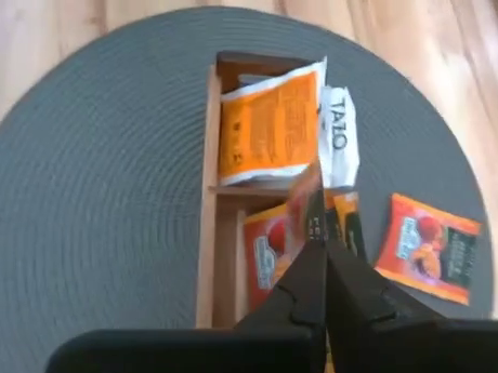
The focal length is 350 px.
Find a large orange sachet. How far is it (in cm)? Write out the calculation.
Position in the image: (428, 253)
Endpoints: (416, 288), (443, 211)
Apparent size = √((443 - 416)² + (288 - 211)²) = 82 px
Actual size ≈ 6.6 cm
Distance from the camera = focal length × actual size / apparent size = 350 × 6.6 / 82 = 28.2 cm
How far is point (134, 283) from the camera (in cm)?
22.2
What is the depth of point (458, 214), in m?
0.286
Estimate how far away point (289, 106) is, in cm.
21.6
